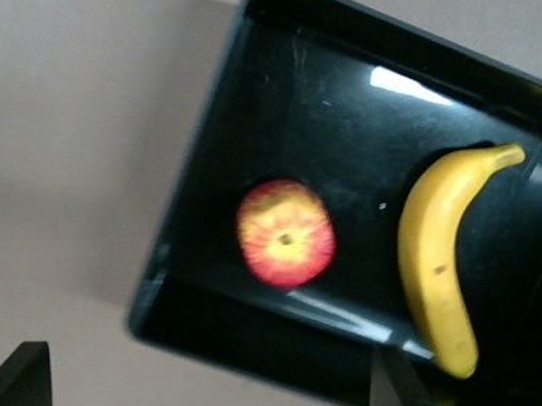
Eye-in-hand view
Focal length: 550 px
Q1. Planning a pinch grasp on the oblong red-yellow fruit located at (286,234): how wide is it? Give it in centimeters. Number only.
A1. 6.3

Q2. how far away is the banana located at (445,189) from the camera in this shot
Give it in centimeters. Number only.
A2. 39.9

Q3. Estimate the real-world distance between the oblong red-yellow fruit located at (286,234) and the banana located at (445,189). Give it in centimeters. Number only.
A3. 12.5

